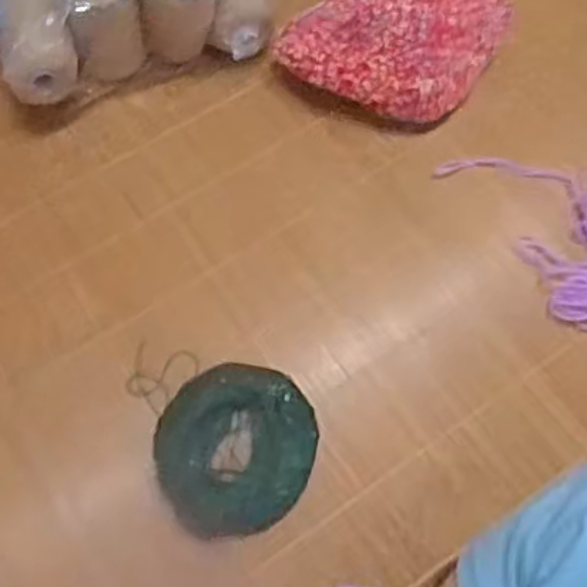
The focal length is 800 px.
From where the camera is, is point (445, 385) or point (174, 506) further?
point (445, 385)

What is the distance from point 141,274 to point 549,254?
0.305 metres

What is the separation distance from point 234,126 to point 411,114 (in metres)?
0.139

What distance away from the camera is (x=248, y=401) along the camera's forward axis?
1.828 feet

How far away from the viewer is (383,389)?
593mm

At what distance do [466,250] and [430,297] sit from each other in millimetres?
49

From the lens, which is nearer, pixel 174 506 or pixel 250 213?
pixel 174 506

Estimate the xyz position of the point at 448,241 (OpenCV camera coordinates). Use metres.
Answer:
(0.117, -0.043, 0.642)

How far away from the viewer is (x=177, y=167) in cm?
61.6

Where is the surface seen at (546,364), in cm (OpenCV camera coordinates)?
(17.5, 4.6, 60.9)

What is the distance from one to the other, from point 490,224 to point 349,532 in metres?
0.258

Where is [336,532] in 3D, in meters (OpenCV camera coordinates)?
(0.025, 0.151, 0.550)

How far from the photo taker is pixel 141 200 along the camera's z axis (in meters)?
0.603

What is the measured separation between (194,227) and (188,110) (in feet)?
0.353

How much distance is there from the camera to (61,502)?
0.535 metres

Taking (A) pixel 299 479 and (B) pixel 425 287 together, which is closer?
(A) pixel 299 479

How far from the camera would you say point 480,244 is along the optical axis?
0.642 m

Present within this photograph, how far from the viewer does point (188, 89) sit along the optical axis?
64.8 cm

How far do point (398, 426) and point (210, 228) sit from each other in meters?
0.194

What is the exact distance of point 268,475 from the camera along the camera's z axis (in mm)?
548

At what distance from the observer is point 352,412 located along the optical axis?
58.3 centimetres
